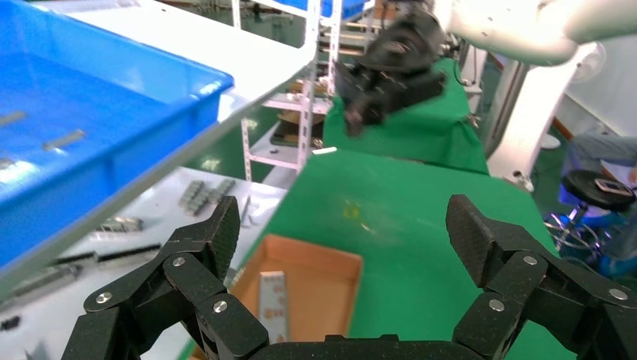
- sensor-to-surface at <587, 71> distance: 273.6 cm.
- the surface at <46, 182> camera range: 21.9 cm.
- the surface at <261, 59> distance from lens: 70.0 cm.
